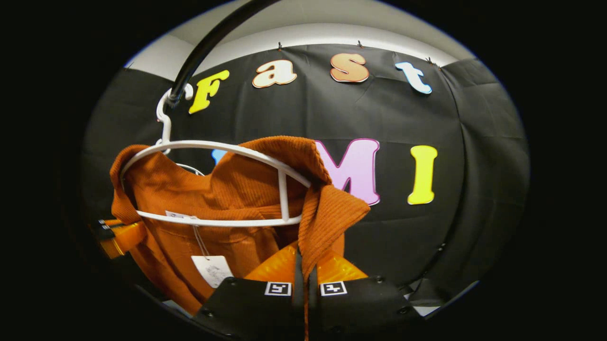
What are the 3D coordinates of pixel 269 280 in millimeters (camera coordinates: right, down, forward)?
(-22, 77, 72)

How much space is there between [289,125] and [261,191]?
0.54m

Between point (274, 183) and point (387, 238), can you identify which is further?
point (387, 238)

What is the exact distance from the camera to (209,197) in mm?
143

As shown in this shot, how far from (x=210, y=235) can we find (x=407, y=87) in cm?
98.1

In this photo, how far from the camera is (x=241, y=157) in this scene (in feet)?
0.43

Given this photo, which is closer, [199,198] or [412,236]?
[199,198]

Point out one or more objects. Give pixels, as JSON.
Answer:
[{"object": "black rail", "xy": [204, 42]}]

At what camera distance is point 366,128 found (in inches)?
22.33

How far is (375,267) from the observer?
55.7 centimetres

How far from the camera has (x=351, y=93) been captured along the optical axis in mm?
585

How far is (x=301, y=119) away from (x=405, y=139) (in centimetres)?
46.7

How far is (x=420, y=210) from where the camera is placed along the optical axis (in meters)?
0.53

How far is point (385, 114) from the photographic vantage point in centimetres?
56.0

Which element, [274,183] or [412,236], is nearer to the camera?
[274,183]

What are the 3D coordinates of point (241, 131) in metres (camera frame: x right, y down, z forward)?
(-0.296, -0.224, 0.637)

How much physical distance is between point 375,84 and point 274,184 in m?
0.77

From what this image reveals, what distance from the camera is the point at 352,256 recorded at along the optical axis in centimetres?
56.6
